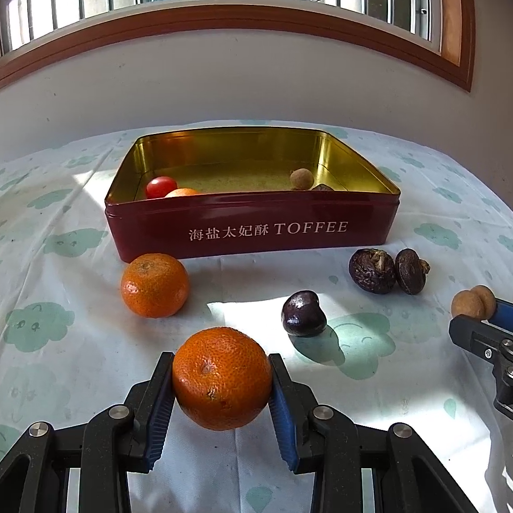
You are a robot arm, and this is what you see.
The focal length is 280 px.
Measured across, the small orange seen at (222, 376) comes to 0.04 m.
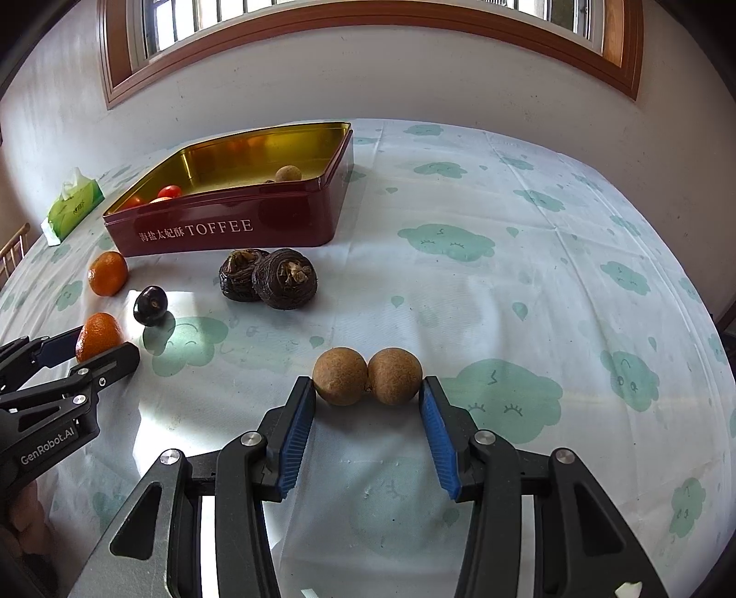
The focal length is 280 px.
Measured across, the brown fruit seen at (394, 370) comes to 0.02 m.
